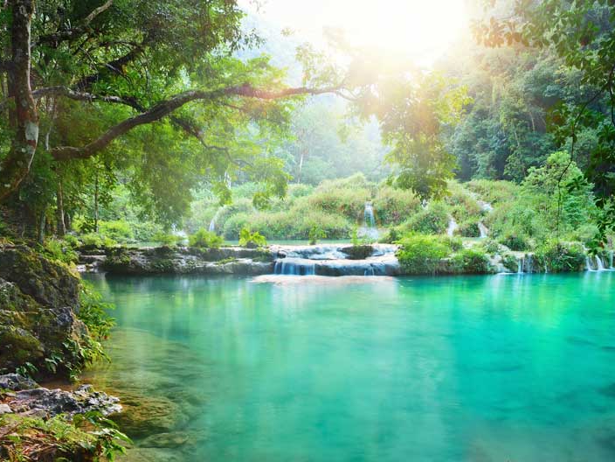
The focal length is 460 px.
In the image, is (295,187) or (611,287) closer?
(611,287)

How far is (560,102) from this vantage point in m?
2.91

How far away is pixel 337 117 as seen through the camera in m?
8.28

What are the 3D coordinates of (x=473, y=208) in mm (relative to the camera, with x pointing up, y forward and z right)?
(1305, 26857, 9696)

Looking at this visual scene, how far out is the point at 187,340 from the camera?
25.3ft

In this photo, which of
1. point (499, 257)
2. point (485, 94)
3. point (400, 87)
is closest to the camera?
point (400, 87)

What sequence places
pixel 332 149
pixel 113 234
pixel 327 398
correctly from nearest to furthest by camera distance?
1. pixel 327 398
2. pixel 113 234
3. pixel 332 149

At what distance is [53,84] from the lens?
6.58m

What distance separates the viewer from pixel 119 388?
505cm

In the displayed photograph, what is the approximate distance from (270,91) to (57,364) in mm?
5296

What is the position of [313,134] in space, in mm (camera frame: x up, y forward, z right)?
(11868, 56405, 693)

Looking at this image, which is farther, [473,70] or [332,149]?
[332,149]

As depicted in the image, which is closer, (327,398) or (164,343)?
(327,398)

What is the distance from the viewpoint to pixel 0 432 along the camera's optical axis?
2.94 metres

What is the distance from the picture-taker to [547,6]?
297 cm

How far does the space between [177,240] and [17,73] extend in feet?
46.2

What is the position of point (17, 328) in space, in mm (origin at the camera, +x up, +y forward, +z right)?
(-1040, 4904, -3102)

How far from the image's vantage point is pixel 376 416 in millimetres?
4831

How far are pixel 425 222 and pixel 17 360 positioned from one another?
22.5 metres

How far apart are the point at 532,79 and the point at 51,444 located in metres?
36.3

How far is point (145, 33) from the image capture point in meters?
7.09

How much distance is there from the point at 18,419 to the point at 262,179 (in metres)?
8.38

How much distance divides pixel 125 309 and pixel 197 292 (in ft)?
9.84
